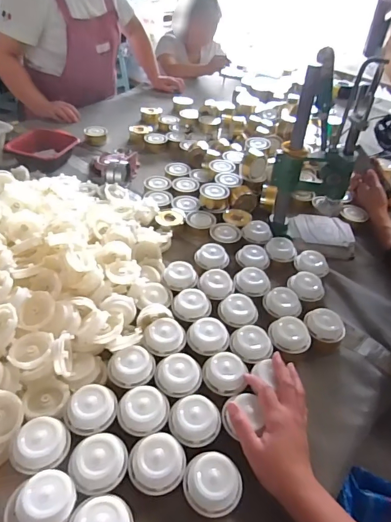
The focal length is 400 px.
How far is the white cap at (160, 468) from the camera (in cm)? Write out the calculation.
Opposite edges: (157, 432), (157, 496)
Actual size ≈ 7.5 cm
Size in the image = 496 - 432 = 64 px
Distance = focal length × actual size / size in the image = 400 × 7.5 / 64 = 46.9 cm
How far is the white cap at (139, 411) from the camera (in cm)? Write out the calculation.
Opposite edges: (117, 411), (169, 411)
Actual size ≈ 6.7 cm
Size in the image = 169 - 117 = 52 px
Distance = focal length × actual size / size in the image = 400 × 6.7 / 52 = 51.5 cm
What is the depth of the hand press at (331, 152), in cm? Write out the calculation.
Opposite edges: (332, 53), (274, 235)
Actual size ≈ 38.2 cm
Size in the image = √((332 - 274)² + (235 - 53)²) = 191 px
Distance = focal length × actual size / size in the image = 400 × 38.2 / 191 = 80.0 cm
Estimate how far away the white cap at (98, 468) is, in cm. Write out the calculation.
Opposite edges: (98, 433), (98, 494)
Actual size ≈ 7.0 cm
Size in the image = 494 - 433 = 61 px
Distance = focal length × actual size / size in the image = 400 × 7.0 / 61 = 45.9 cm
